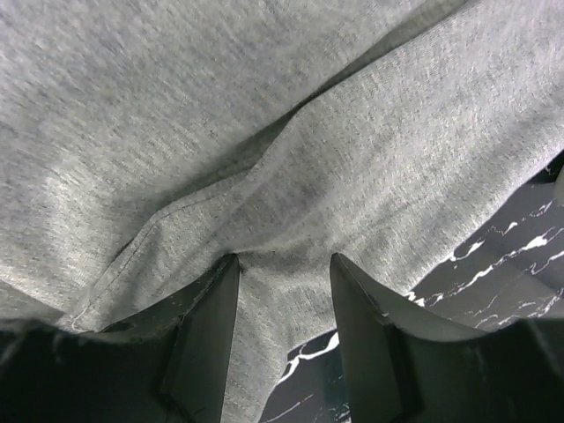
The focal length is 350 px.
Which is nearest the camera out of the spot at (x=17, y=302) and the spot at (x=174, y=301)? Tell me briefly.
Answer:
The spot at (x=174, y=301) is closer.
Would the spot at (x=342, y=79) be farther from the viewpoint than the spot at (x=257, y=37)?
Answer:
Yep.
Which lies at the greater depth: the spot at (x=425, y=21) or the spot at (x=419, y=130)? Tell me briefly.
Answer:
I think the spot at (x=419, y=130).
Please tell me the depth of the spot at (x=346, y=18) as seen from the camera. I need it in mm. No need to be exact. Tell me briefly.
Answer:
About 114 millimeters.
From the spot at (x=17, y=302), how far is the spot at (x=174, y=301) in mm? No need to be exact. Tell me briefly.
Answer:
They're about 74 millimeters apart.
